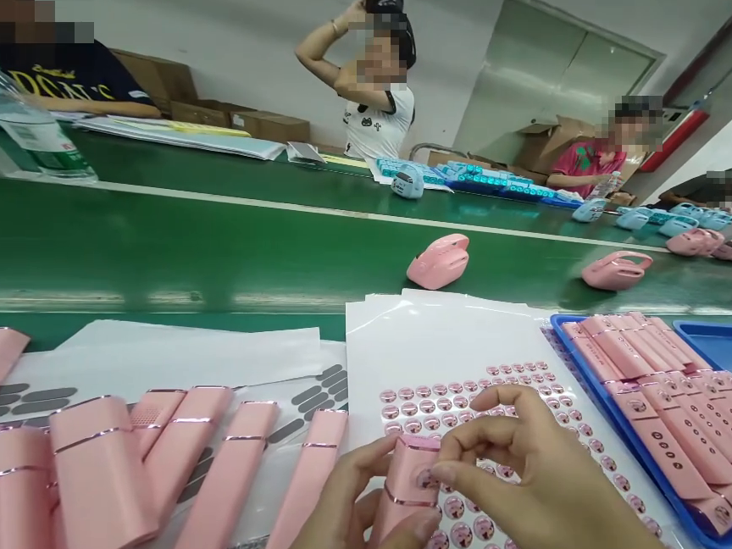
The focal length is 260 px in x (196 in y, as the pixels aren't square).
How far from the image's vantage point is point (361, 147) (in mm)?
1322

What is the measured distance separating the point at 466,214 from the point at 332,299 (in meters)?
0.923

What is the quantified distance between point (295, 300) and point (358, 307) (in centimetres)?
9.0

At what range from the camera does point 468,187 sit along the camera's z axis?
3.607 feet

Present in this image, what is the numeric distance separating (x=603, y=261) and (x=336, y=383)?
606 millimetres

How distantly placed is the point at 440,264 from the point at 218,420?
13.83 inches

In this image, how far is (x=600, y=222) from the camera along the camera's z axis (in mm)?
1068

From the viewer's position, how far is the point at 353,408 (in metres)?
0.270

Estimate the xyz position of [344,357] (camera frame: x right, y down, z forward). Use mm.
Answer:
(-24, 134, 323)

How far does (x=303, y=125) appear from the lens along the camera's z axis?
2497 mm

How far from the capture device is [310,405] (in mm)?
277

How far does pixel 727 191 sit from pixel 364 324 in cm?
235.2

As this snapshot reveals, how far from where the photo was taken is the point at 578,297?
566 millimetres

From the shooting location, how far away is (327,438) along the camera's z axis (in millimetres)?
229

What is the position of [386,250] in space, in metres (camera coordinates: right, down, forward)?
(0.123, -0.179, 1.508)

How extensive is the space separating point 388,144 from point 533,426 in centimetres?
148.1

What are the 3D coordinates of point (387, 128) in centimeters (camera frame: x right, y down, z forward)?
(10.6, -84.8, 122.4)

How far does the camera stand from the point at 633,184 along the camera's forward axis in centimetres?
249.0
